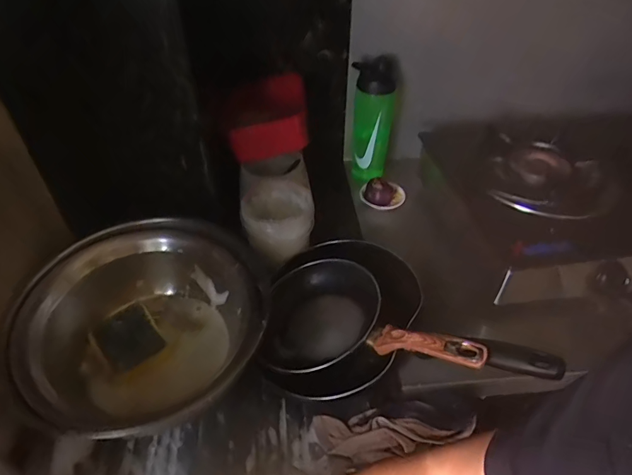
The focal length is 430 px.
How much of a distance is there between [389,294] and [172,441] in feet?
1.166

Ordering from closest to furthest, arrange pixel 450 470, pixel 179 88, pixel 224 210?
pixel 450 470
pixel 179 88
pixel 224 210

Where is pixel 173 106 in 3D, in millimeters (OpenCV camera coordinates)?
(-198, -181, 590)

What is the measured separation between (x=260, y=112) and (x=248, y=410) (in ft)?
1.986

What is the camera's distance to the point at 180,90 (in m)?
0.580

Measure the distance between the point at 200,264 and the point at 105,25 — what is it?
0.345m

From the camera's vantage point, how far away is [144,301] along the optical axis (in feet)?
2.190

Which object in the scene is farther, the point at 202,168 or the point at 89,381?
the point at 202,168

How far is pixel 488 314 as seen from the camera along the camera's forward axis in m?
0.643

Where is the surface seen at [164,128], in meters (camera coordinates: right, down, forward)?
(-0.218, -0.157, 0.614)

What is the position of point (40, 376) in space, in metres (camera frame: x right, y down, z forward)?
(-0.322, 0.162, 0.498)

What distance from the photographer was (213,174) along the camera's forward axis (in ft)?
2.228

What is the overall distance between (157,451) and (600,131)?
3.510ft

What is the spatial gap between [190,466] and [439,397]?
32.9cm

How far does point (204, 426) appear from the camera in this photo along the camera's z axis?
0.564 metres

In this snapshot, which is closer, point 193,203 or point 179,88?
point 179,88

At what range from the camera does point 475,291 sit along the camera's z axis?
0.641 metres

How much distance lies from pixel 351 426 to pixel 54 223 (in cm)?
53.7

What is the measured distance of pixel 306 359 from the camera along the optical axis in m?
0.634

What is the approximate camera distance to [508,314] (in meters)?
0.635

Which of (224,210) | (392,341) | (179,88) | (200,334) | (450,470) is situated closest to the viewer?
(450,470)

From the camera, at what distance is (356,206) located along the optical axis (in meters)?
0.834

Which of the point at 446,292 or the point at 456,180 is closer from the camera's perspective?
the point at 446,292
